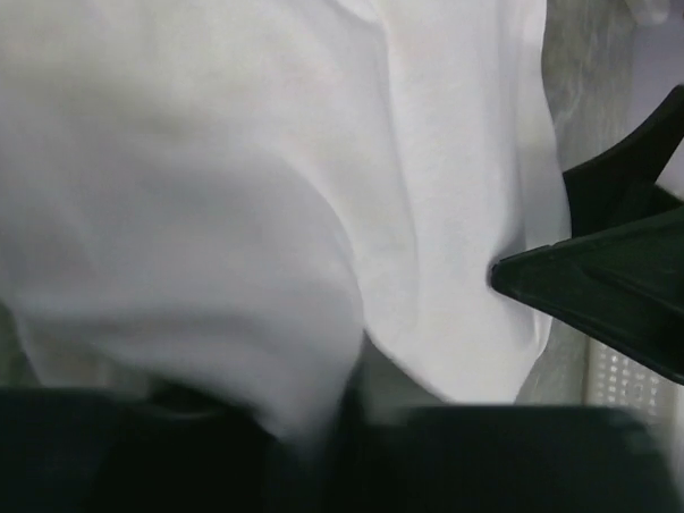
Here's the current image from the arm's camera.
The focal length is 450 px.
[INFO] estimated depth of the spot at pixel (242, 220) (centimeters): 11.1
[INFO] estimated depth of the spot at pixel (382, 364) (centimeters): 9.5
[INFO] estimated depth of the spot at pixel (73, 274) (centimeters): 9.3
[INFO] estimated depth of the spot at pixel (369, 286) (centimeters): 15.0
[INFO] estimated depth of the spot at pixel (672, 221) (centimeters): 15.7
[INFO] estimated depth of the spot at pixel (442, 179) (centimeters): 17.6
